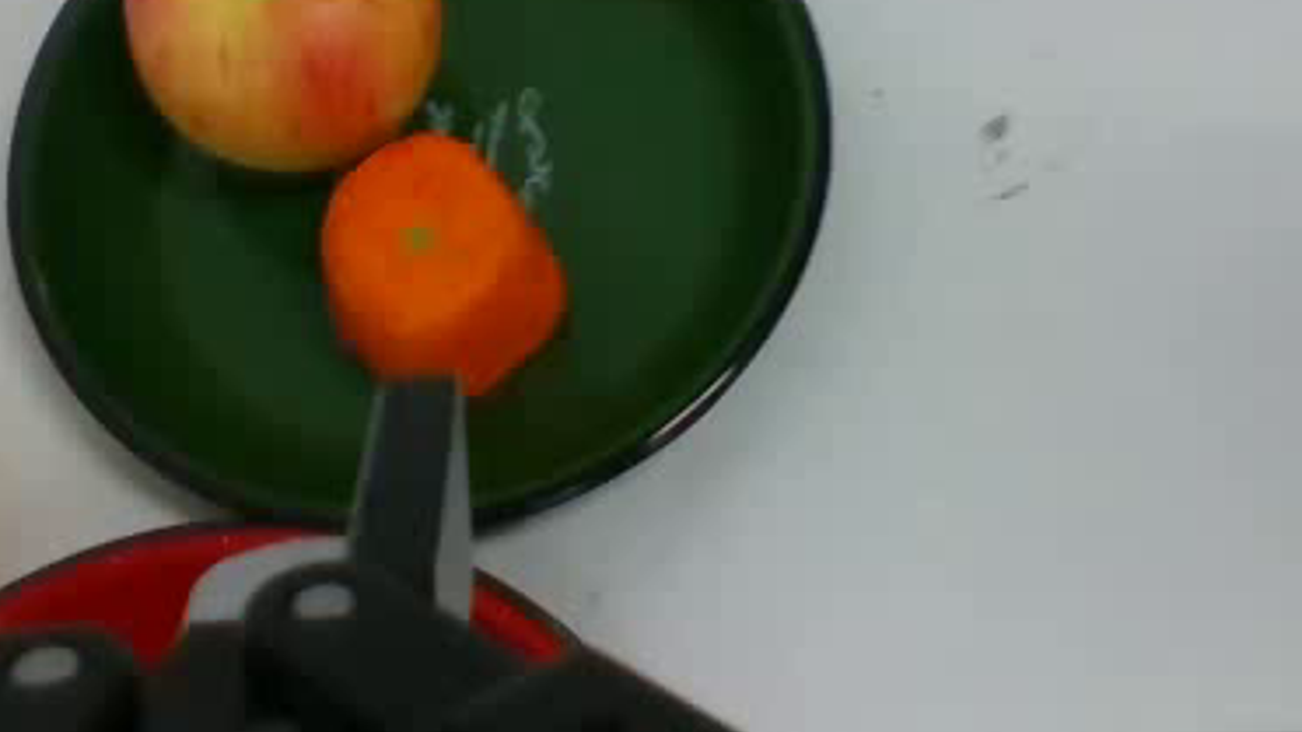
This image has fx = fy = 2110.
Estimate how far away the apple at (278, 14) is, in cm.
54.1
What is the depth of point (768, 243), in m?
0.549
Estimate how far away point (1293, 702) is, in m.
0.504
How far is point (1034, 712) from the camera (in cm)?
50.9
